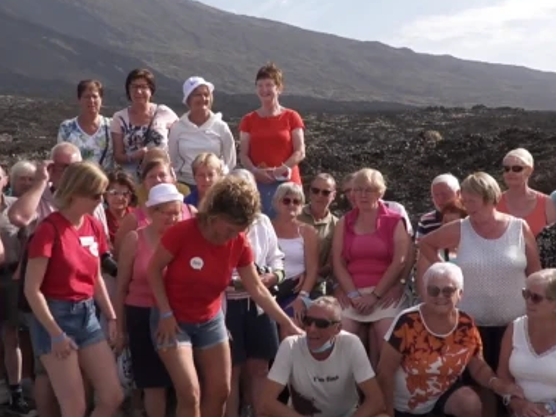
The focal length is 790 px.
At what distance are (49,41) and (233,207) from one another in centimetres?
7792

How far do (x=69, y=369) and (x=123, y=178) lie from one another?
1659 mm

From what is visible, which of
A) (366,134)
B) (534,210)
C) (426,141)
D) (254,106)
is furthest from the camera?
(254,106)

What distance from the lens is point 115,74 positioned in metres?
72.7

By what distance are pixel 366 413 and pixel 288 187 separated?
5.43 feet

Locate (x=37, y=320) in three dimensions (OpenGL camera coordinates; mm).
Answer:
(-1268, -595, -4254)

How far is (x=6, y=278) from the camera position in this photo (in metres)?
5.75

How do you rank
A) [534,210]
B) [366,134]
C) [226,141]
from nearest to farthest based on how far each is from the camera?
[534,210]
[226,141]
[366,134]

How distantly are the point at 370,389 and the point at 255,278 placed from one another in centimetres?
90

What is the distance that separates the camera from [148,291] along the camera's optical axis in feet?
15.3

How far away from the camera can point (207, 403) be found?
454 centimetres

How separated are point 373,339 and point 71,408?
1.95m

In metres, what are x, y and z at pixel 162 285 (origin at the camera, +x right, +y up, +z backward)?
(-0.62, -0.41, -4.29)

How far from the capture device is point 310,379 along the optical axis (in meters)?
4.46

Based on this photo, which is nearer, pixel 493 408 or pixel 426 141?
pixel 493 408

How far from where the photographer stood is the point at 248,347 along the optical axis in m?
5.14

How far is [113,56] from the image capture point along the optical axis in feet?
252

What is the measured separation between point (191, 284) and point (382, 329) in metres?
1.41

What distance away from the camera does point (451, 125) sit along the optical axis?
28379 millimetres

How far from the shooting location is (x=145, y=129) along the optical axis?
6289 millimetres

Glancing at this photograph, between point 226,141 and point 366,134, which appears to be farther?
point 366,134

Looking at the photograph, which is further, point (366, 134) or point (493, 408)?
point (366, 134)

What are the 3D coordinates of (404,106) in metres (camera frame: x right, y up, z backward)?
(10.99, 8.85, -68.47)
